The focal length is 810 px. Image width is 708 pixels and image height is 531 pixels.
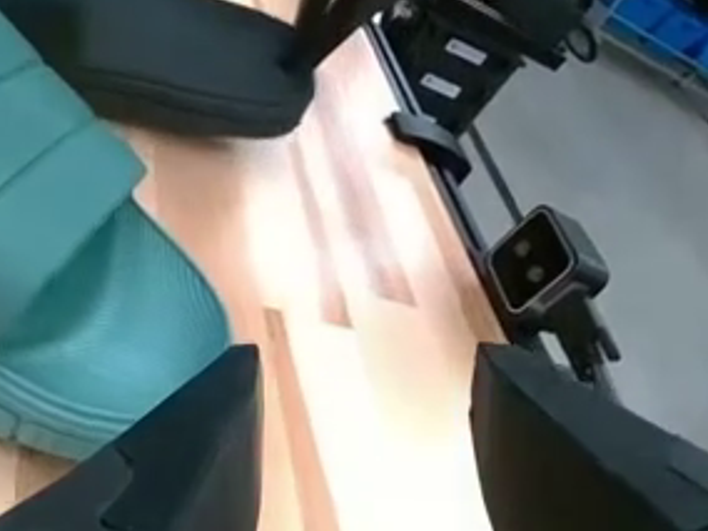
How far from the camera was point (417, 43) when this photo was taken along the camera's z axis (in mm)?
773

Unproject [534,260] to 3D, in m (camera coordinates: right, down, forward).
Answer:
(0.091, -0.003, 0.416)

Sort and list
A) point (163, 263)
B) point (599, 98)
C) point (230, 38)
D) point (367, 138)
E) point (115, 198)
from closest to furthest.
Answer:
point (115, 198)
point (163, 263)
point (230, 38)
point (367, 138)
point (599, 98)

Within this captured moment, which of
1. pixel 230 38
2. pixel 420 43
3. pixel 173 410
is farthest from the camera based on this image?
pixel 420 43

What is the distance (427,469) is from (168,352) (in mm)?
122

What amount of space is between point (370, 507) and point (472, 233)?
22.6 cm

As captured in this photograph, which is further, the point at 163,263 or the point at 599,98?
the point at 599,98

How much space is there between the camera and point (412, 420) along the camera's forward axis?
13.03 inches

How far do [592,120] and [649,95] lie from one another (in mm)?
1066

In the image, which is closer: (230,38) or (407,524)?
(407,524)

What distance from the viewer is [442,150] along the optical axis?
53.1cm

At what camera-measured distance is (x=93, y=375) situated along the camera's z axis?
225 mm

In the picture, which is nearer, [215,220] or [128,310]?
[128,310]

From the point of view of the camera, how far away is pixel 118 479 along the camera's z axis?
2.65 inches

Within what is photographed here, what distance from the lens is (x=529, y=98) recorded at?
12.174ft

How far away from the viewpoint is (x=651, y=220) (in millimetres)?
3458

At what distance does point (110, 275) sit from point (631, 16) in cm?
504.1

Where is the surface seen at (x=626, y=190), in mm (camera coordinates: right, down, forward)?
(1164, -324, 3536)

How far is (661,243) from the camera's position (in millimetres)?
3329

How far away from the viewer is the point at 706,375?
2729mm

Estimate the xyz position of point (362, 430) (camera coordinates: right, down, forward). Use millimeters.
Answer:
(3, 62, 311)

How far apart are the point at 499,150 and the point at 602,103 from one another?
4.344ft

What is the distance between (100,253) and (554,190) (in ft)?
9.857
